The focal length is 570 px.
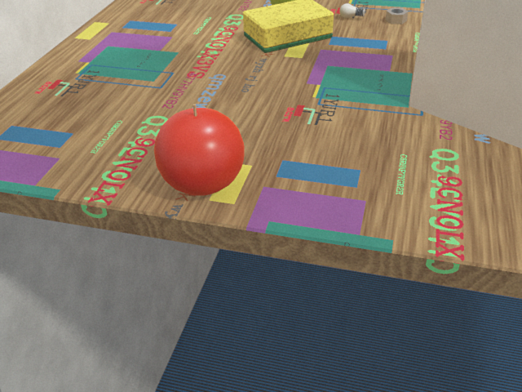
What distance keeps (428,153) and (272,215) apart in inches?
6.76

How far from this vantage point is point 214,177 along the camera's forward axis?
46.0cm

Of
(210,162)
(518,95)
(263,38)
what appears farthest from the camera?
(263,38)

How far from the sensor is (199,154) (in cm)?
44.9

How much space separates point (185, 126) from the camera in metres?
0.455

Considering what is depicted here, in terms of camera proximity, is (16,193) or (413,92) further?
(413,92)

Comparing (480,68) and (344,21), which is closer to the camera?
(480,68)

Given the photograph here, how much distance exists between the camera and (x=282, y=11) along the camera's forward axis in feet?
2.427

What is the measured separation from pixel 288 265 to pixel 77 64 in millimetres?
1017

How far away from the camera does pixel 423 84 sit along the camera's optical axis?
1.907 feet

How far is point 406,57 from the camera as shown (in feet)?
2.294

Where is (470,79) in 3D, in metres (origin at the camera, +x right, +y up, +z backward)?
(0.200, 0.111, -0.542)

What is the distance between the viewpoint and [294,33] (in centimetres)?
72.2

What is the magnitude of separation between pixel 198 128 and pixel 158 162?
46 millimetres

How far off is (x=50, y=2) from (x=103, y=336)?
575mm

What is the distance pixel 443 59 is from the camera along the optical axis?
552 mm

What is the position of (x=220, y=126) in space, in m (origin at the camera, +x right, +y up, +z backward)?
(-0.033, 0.056, -0.460)
